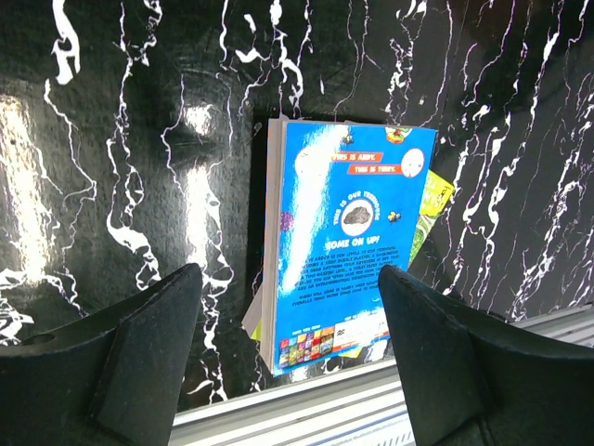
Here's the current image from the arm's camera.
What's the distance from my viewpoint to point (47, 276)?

That's 24.2 cm.

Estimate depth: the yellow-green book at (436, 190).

Depth: 33.5 cm.

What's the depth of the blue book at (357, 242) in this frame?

Maybe 28.7 cm.

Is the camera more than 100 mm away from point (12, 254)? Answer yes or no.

yes

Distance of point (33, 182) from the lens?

It's about 22.0 cm away.

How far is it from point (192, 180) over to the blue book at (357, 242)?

About 13.4 cm.

